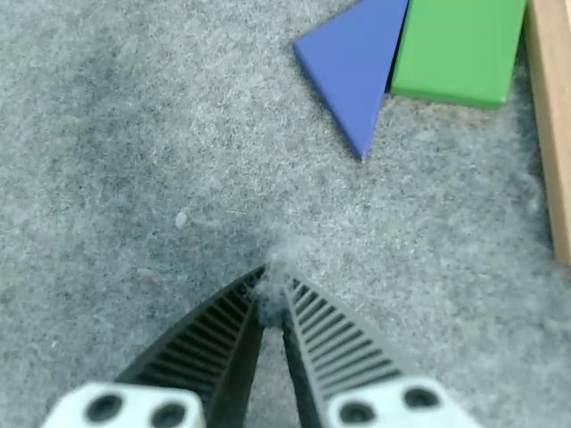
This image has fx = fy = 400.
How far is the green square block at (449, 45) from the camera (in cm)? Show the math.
True size ~ 3.4 cm
Endpoints: (403, 38), (515, 55)
Apparent size = sqrt((515 - 403)**2 + (55 - 38)**2) = 113 px
Depth = focal length * true size / apparent size = 400 * 3.4 / 113 = 12.0 cm
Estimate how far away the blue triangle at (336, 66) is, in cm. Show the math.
True size ~ 3.2 cm
Endpoints: (296, 56), (388, 80)
Apparent size = sqrt((388 - 296)**2 + (80 - 56)**2) = 95 px
Depth = focal length * true size / apparent size = 400 * 3.2 / 95 = 13.5 cm
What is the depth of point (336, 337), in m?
0.094
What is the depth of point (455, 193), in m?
0.130
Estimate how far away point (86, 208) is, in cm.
15.6
